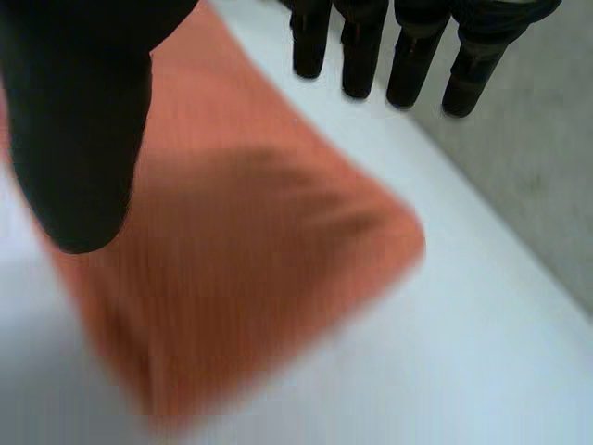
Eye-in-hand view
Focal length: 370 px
The depth of the spot at pixel [462, 257] is 37 centimetres.
From the lens, the spot at pixel [401, 146] is about 50 centimetres away.
The front-to-back separation from the spot at pixel [370, 349] back to the spot at pixel [557, 421] is 7 centimetres.
Looking through the camera, the spot at pixel [478, 169] is about 60 centimetres away.
